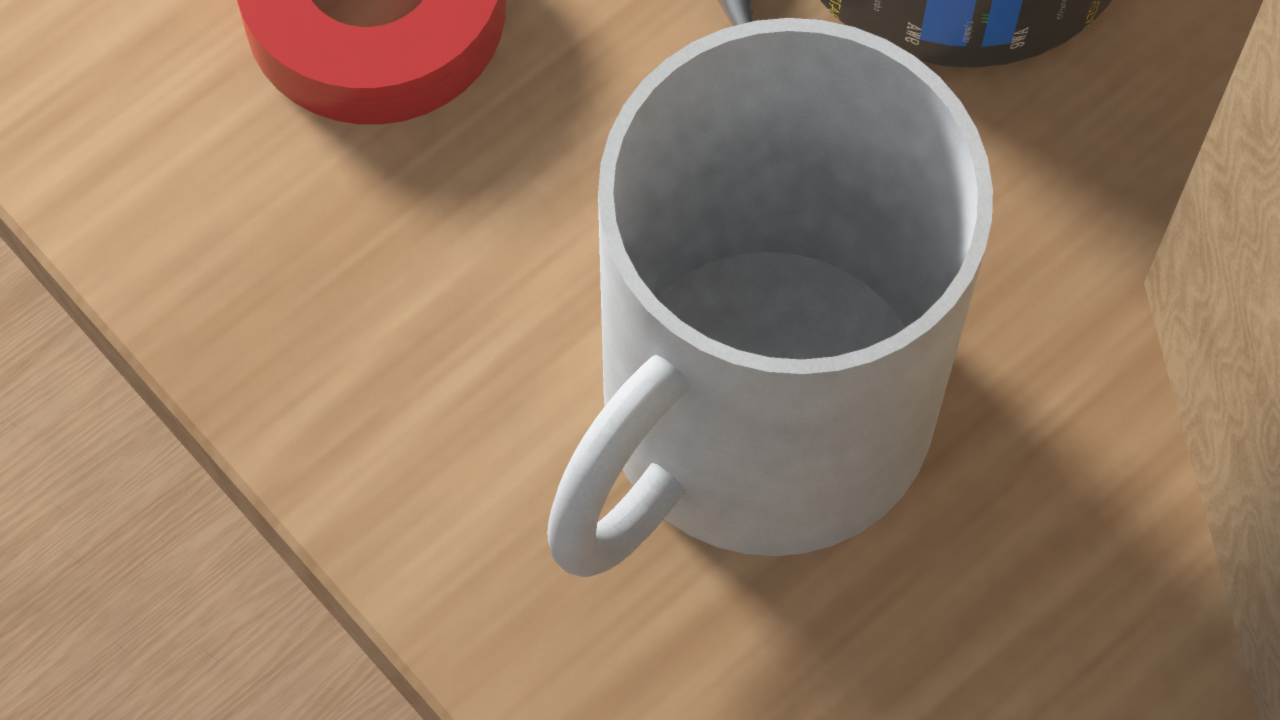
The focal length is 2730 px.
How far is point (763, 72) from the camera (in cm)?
56.9
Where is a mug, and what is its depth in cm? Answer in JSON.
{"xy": [774, 254], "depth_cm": 65.2}
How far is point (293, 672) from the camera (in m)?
1.35
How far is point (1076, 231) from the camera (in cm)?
65.9
